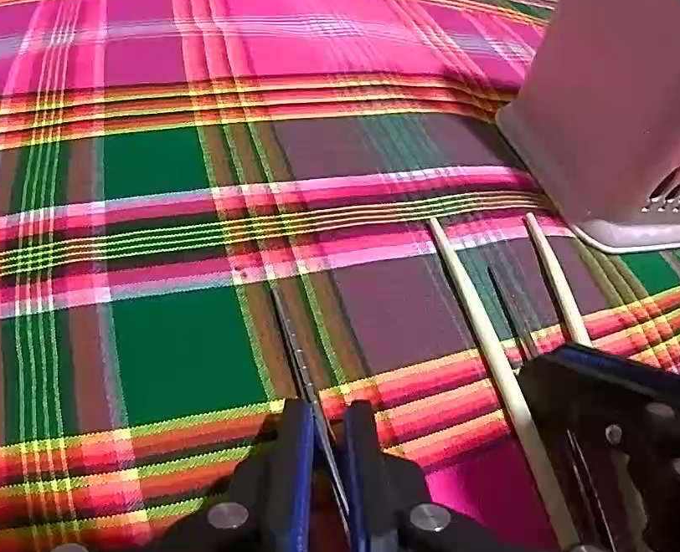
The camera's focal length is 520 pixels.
* **lens-to-point at (294, 158) distance:** 7.3 inches
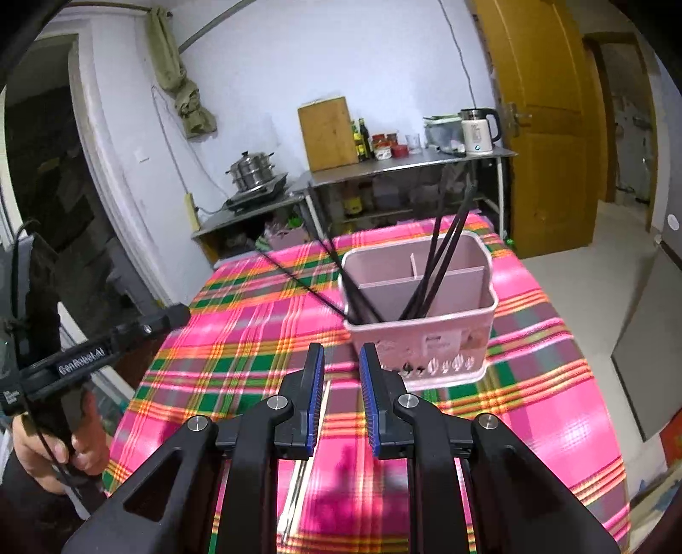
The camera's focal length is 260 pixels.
* **lens-to-point at (527, 239) distance:** 52.1 inches
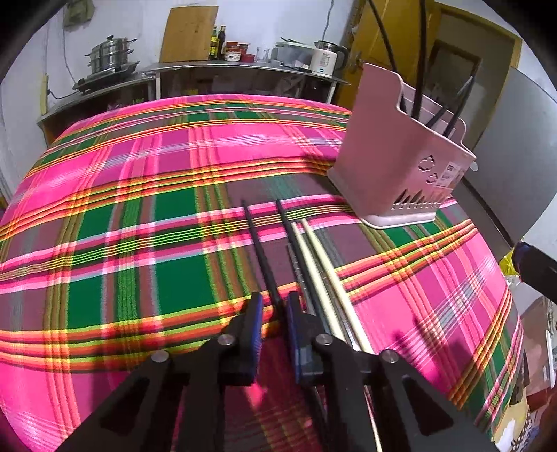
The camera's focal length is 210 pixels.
* **lens-to-point at (176, 377) distance:** 2.4 inches
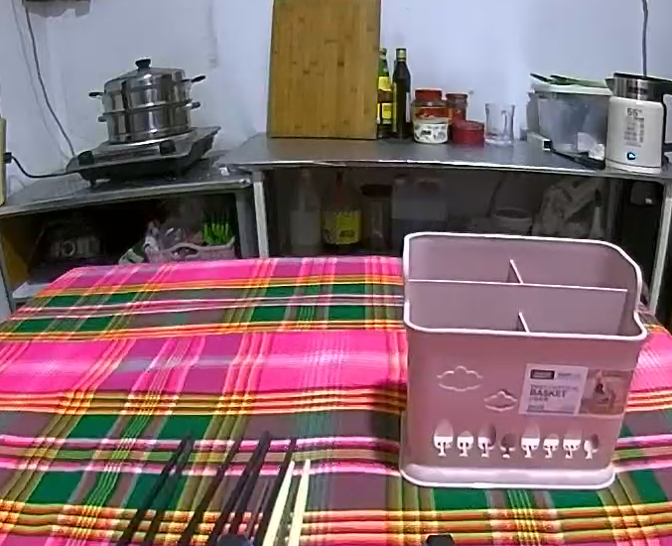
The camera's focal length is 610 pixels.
* **lens-to-point at (41, 18) distance:** 67.4 inches
